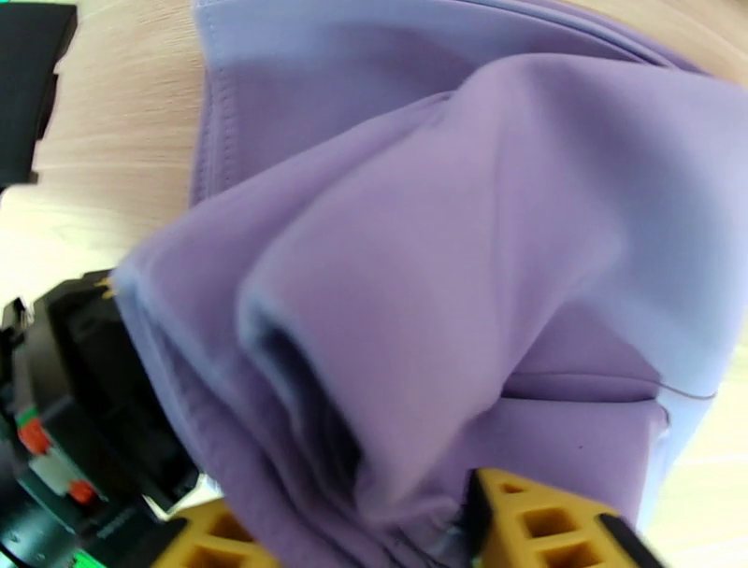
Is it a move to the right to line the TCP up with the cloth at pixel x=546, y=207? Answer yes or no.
yes
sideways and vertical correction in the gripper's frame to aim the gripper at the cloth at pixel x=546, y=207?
It's 0.043 metres to the right and 0.059 metres up.
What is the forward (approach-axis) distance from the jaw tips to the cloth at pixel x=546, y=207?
About 0.046 metres along the axis.
